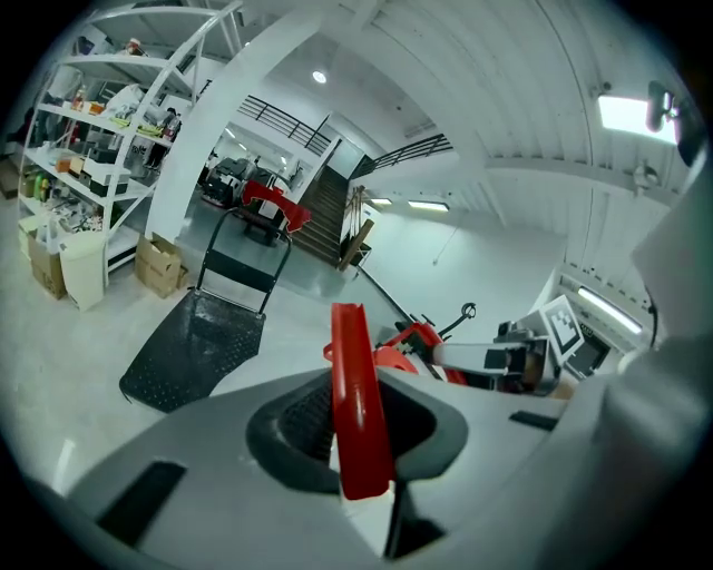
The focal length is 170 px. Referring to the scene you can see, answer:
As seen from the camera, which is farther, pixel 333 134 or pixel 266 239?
pixel 333 134

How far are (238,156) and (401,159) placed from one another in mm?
7321

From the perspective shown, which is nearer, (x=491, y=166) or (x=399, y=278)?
(x=491, y=166)

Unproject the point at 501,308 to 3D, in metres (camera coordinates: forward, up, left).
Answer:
(1.887, -0.342, -2.071)

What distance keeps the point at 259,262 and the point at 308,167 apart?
589.3 centimetres

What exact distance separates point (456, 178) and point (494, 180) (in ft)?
1.951

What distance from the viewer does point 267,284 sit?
1094 mm

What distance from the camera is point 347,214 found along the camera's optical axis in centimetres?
497.1

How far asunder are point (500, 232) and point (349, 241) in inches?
122.40

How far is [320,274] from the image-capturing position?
263.3cm

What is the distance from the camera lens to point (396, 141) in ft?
17.836

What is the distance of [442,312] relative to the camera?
264.8 cm

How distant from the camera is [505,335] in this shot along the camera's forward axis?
173 mm

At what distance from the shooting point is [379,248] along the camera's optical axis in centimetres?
498.1

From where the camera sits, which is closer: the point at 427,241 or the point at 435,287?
the point at 435,287

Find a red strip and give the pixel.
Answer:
[359, 412]

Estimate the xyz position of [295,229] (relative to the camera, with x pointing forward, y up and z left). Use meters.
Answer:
(2.189, 0.756, 0.797)

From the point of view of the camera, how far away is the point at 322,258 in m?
3.528
